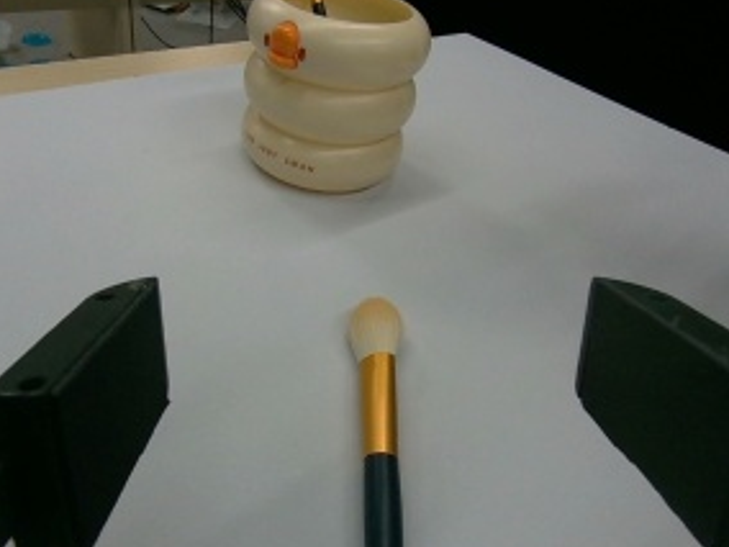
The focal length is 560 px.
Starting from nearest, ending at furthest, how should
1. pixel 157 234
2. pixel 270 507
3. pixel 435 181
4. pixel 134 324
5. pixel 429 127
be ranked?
pixel 134 324 → pixel 270 507 → pixel 157 234 → pixel 435 181 → pixel 429 127

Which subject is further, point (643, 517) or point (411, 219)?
point (411, 219)

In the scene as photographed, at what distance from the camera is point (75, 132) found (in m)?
0.340

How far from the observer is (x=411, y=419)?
0.226 metres

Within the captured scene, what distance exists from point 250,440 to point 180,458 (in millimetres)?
25

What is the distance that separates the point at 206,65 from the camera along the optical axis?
0.501 meters

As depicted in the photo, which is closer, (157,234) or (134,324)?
(134,324)

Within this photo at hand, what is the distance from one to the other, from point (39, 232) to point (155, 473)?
14.8 cm

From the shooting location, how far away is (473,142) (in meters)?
0.435

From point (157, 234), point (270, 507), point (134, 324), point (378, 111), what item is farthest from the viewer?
point (378, 111)

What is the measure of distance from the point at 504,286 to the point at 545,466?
0.350 feet

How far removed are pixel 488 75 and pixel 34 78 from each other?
16.03 inches

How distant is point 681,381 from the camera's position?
8.1cm

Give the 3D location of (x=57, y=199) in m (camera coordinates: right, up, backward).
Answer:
(-0.163, 0.040, -0.286)

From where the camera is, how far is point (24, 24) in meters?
1.917

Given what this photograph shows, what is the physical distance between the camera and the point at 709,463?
0.077m

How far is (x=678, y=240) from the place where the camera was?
37.7 cm

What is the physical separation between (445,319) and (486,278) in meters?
0.046

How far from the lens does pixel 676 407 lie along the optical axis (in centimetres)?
8.2

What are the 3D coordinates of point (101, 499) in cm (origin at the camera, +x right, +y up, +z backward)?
(-3.5, -3.0, -7.2)

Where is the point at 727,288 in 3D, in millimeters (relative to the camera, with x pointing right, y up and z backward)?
(215, -9, -344)

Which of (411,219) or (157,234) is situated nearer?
(157,234)

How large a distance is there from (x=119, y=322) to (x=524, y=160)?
0.392 meters
